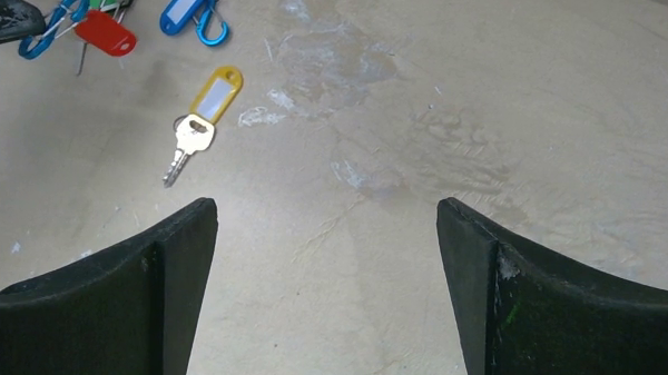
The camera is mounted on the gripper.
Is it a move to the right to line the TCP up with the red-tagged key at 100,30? No
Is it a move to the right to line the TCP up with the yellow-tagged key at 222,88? No
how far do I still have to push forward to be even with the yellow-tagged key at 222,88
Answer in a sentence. For the fingertips to be even with the yellow-tagged key at 222,88, the arm must advance 155 millimeters.
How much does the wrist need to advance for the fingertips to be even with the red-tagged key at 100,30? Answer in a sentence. For the fingertips to be even with the red-tagged key at 100,30, the arm must advance 145 millimeters.
